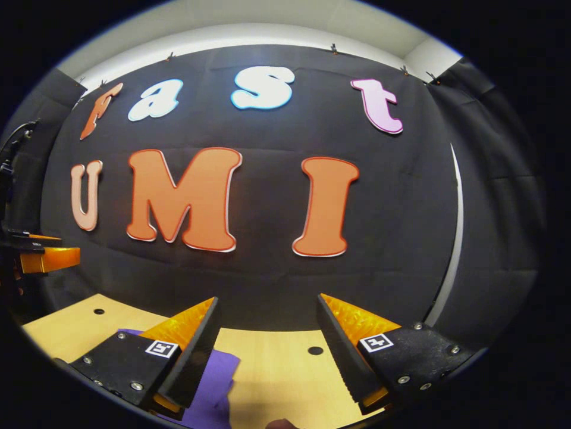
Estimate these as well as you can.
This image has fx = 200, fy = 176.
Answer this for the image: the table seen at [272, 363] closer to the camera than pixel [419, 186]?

Yes.

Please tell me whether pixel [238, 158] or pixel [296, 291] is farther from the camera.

pixel [296, 291]

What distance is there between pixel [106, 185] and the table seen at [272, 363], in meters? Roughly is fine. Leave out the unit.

0.83

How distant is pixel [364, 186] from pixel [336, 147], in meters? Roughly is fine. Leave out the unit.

0.15

